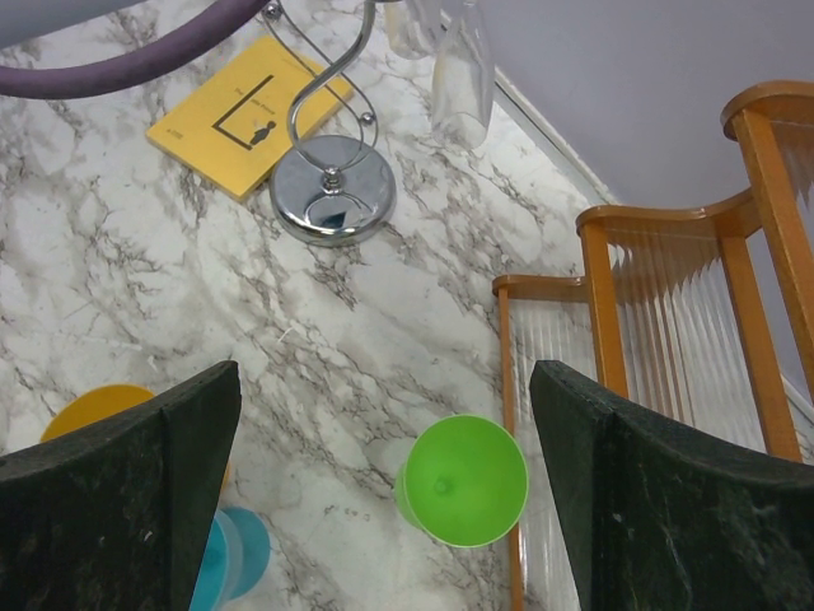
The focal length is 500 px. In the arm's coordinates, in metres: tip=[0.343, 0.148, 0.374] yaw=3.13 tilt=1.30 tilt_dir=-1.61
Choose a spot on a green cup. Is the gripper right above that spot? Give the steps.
Green cup: pixel (464, 481)
Spot straight below the gripper: (361, 481)
Error right in the image ≈ 0.082 m
Error up in the image ≈ -0.008 m
Image right, in the arm's axes = (cos(yaw), sin(yaw)) = (cos(3.13), sin(3.13)) = (-1.000, 0.012)
Image up, in the arm's axes = (-sin(yaw), cos(yaw)) = (-0.012, -1.000)
Move = error right × image right + error up × image up = 0.082 × (-1.000, 0.012) + (-0.008) × (-0.012, -1.000) = (-0.082, 0.009) m
New position = tip + move = (0.343, 0.148) + (-0.082, 0.009) = (0.261, 0.157) m
Length of the move = √((-0.082)² + 0.009²) = 0.082 m
Lined up (within 0.02 m)? 0.082 ≥ 0.02, so no
